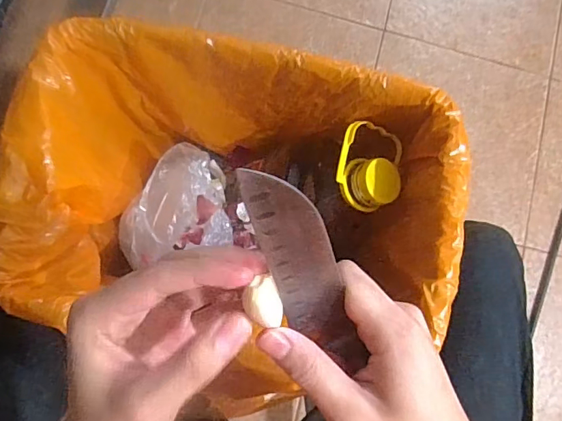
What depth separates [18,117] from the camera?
1.376 ft

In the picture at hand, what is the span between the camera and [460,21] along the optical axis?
1076 mm

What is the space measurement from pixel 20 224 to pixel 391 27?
903mm

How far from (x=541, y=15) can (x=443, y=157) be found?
873 mm

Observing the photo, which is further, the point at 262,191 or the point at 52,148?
the point at 52,148

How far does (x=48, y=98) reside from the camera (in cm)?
42.3

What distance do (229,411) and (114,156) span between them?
11.74 inches

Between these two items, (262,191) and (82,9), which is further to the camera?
(82,9)

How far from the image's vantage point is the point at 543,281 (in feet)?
3.357

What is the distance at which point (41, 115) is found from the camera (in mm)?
421

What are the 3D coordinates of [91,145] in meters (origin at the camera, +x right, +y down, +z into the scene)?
(-0.193, -0.066, 0.487)

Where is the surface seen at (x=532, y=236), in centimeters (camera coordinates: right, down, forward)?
(54.0, 5.6, 103.1)

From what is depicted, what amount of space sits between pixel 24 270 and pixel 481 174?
0.931 meters

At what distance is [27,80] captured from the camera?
1.378 feet

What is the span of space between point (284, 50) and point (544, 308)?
873mm

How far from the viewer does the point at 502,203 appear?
3.379 ft

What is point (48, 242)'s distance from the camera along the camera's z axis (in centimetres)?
43.0

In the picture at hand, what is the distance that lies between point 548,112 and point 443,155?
0.775 metres

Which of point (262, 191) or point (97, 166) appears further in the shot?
point (97, 166)

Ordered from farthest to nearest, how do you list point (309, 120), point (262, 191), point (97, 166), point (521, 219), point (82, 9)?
point (521, 219) > point (82, 9) > point (309, 120) > point (97, 166) > point (262, 191)

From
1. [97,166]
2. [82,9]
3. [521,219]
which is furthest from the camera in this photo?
[521,219]

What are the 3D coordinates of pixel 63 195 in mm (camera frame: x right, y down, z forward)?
(-207, -15, 457)

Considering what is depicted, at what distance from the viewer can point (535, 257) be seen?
1026 millimetres
